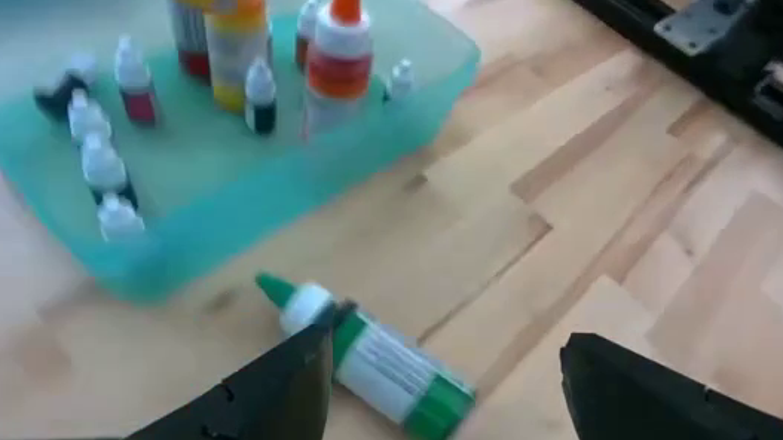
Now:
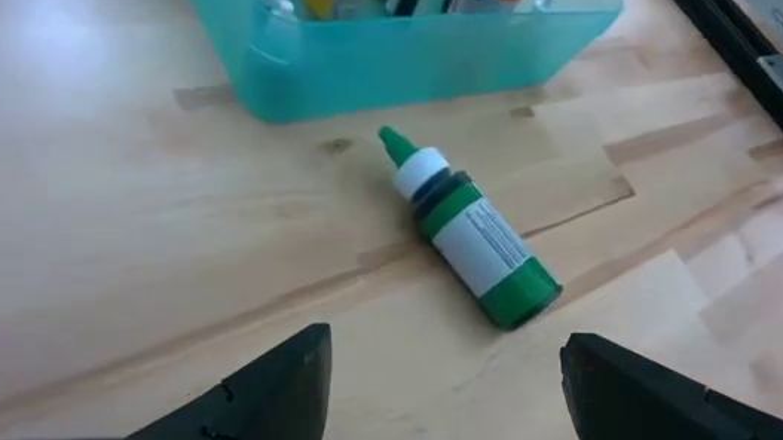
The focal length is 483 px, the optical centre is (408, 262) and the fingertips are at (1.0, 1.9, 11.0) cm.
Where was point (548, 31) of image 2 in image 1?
[415, 108]
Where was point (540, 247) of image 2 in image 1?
[459, 330]
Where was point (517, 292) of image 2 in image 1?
[428, 421]
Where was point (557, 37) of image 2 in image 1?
[427, 107]
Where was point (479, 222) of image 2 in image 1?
[370, 356]
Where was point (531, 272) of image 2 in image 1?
[439, 390]
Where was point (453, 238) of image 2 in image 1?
[351, 374]
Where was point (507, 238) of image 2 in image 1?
[404, 364]
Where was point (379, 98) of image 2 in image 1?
[261, 230]
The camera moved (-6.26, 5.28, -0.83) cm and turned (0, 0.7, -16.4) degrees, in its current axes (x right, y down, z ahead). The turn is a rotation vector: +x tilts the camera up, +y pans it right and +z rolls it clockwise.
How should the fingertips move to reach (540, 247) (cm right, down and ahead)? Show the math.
In image 1: (459, 330)
Lens distortion: small
Without the rotation = (459, 330) rotated by (0, -0.7, 16.4) degrees = (432, 341)
Shift in x = 432 - 540 = -108 px
Pixels from centre = 432 - 408 = 24 px
Depth = (focal length · move right - pixels from centre · move ahead) / shift = (483 · (-6.26) - 24 · (-0.83)) / (-108) = (-3023.58 - (-19.92)) / (-108) = -3003.66 / (-108) = 27.8 cm
Right of the camera = (x - centre x) · depth / focal length = (540 - 408) · 27.8 / 483 = 7.6 cm
Down from the camera = (y - centre y) · depth / focal length = (247 - 262) · 27.8 / 483 = -0.9 cm
Offset = (right, down, depth) - fingertips = (7.6, -0.9, 27.8) - (1.0, 1.9, 11.0) = (6.6, -2.8, 16.8) cm
Would closing now pinch that exact spot? no
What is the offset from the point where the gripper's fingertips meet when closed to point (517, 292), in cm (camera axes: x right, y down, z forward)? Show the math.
In image 1: (428, 421)
Lens distortion: small
Without the rotation = (428, 421) rotated by (0, -0.7, 16.4) degrees = (376, 419)
Shift in x = 376 - 517 = -141 px
Pixels from centre = 376 - 408 = -32 px
Depth = (focal length · move right - pixels from centre · move ahead) / shift = (483 · (-6.26) - (-32) · (-0.83)) / (-141) = (-3023.58 - 26.56) / (-141) = -3050.14 / (-141) = 21.6 cm
Right of the camera = (x - centre x) · depth / focal length = (517 - 408) · 21.6 / 483 = 4.9 cm
Down from the camera = (y - centre y) · depth / focal length = (292 - 262) · 21.6 / 483 = 1.3 cm
Offset = (right, down, depth) - fingertips = (4.9, 1.3, 21.6) - (1.0, 1.9, 11.0) = (3.9, -0.6, 10.6) cm
Would closing now pinch that exact spot? no
